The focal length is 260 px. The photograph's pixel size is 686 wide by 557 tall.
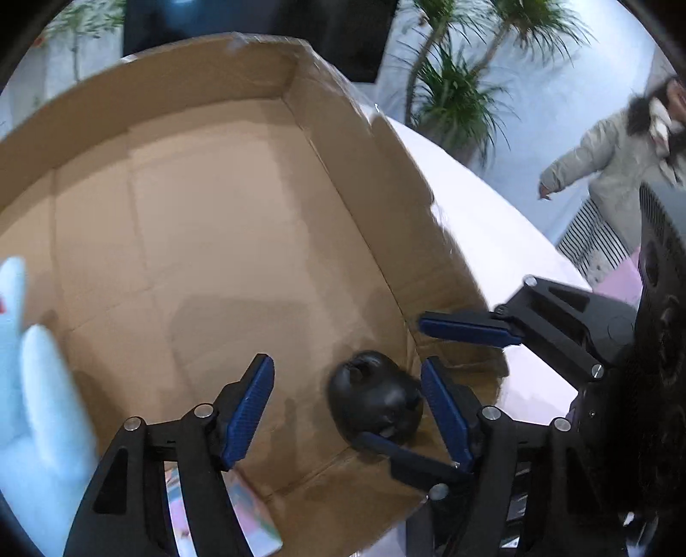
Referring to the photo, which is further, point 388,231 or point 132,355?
point 388,231

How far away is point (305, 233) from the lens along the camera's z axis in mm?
176

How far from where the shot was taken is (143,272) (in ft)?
0.401

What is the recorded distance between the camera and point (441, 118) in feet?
3.143

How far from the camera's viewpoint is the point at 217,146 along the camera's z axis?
16.0cm

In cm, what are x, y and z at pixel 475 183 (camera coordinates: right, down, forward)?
(27.4, -22.8, 47.5)

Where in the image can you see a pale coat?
(618,171)

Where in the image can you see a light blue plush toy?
(38, 364)

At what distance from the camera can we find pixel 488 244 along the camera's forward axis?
0.346 metres

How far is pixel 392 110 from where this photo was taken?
4.113ft

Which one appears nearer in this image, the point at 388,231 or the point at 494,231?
the point at 388,231

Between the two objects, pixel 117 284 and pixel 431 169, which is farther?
pixel 431 169

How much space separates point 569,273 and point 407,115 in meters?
1.192

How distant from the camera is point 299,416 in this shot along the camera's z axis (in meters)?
0.146

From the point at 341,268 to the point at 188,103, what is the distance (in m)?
0.193

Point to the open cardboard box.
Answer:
(214, 72)

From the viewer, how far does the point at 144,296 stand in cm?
12.0

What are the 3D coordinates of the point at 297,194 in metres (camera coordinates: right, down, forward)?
(-0.034, -0.070, 0.181)

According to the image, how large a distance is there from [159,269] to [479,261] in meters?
0.344
